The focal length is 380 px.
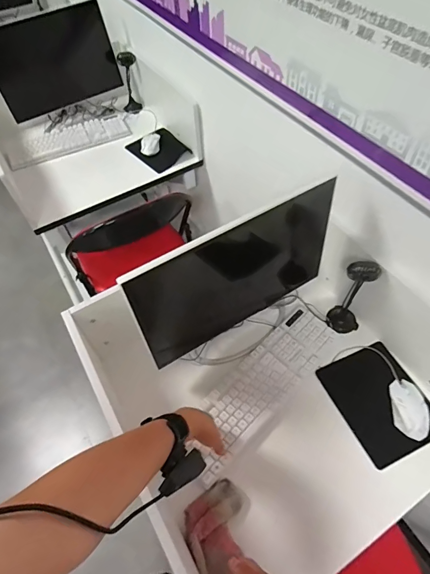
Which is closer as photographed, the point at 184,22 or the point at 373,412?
the point at 373,412

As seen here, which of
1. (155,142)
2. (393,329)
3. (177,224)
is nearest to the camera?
(393,329)

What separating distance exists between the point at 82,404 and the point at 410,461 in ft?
3.901

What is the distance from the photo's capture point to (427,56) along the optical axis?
0.487 m

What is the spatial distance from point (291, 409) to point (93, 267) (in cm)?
92.6

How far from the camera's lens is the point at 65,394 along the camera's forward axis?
1530mm

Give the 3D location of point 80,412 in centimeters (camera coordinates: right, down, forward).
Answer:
(-52.6, 49.0, 147.8)

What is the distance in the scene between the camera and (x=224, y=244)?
3.700 feet

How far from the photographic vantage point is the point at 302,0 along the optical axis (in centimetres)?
60.2

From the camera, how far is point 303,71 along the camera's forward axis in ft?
2.244

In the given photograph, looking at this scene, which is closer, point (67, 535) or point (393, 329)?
point (67, 535)

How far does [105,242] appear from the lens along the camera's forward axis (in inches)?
44.58

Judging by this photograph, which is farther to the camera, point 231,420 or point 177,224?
point 177,224

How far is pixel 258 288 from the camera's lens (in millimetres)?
996

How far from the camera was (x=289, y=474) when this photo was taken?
28.89 inches

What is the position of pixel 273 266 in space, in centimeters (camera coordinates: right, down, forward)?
(15.5, -5.4, 99.5)

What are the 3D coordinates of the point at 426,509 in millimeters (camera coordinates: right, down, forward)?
(687, 722, 1227)

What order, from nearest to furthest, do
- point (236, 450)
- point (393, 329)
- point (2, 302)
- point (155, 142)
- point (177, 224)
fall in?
point (236, 450)
point (393, 329)
point (155, 142)
point (177, 224)
point (2, 302)

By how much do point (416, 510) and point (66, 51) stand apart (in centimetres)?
196.5

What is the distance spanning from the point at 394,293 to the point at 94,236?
80.5 centimetres

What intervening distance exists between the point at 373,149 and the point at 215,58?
470 millimetres

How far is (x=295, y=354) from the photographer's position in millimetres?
846

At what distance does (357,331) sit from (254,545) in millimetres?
493
